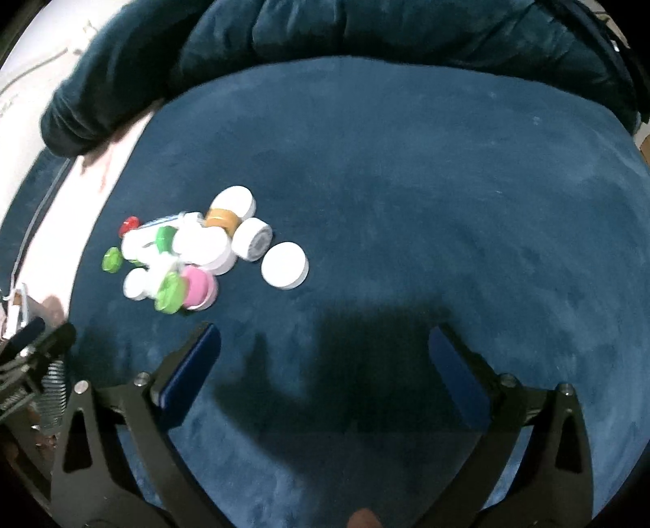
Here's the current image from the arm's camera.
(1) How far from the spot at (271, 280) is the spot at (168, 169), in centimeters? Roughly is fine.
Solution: Approximately 23cm
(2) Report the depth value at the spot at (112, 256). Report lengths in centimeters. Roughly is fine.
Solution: Approximately 20cm
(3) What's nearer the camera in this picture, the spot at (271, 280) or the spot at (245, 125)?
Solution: The spot at (271, 280)
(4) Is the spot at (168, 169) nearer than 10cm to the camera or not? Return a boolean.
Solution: False
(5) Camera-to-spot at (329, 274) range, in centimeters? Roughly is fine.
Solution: Approximately 15cm
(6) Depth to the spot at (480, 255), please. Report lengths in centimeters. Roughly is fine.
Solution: Approximately 13cm
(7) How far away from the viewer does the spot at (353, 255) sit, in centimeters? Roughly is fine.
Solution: Approximately 15cm
